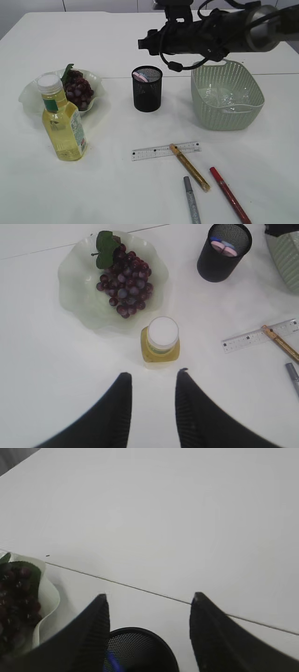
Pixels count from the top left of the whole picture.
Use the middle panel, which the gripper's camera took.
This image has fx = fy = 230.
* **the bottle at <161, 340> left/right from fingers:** Right: 0.012 metres.
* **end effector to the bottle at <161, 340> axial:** 0.153 metres.
